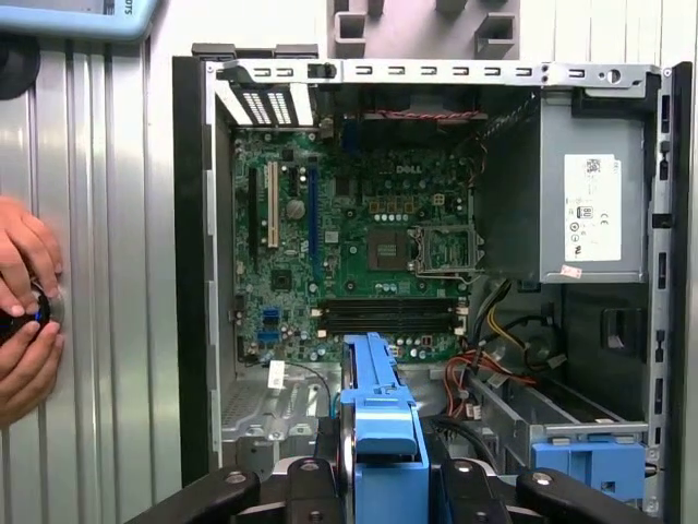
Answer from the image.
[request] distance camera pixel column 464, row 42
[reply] Close to 46.0 cm.
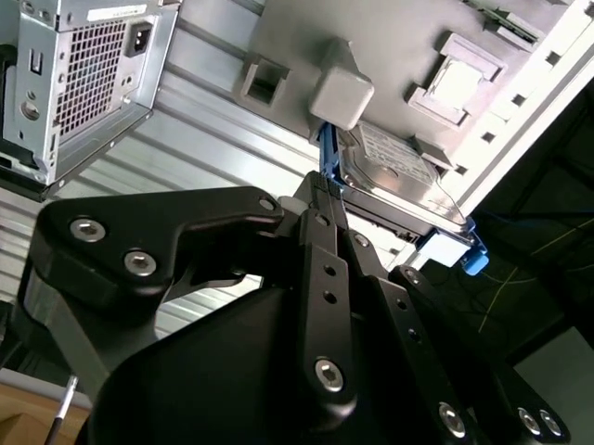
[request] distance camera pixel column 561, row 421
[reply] Close to 8.5 cm.
